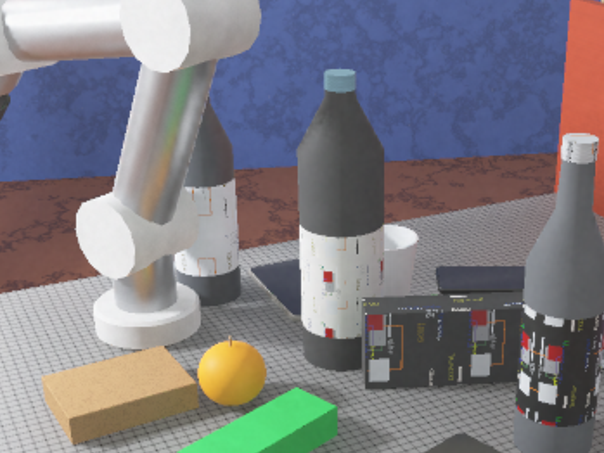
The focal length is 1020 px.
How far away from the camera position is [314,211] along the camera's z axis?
3.365 feet

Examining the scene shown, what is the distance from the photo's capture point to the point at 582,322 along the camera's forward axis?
2.806ft

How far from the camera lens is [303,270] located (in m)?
1.068

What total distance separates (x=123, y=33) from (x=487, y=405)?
502mm

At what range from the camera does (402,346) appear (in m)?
1.026

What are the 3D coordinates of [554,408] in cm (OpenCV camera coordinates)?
(22.7, 16.4, 88.9)

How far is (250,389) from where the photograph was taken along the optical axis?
3.286 feet

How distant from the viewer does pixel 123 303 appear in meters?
1.150

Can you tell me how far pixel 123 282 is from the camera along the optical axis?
1.138 m

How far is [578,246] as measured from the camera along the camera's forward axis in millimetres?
841

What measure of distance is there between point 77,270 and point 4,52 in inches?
70.73

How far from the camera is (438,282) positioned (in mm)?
1265

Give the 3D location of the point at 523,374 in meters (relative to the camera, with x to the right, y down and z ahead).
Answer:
(0.201, 0.134, 0.904)

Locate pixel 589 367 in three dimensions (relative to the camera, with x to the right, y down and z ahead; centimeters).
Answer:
(25.5, 12.5, 87.7)
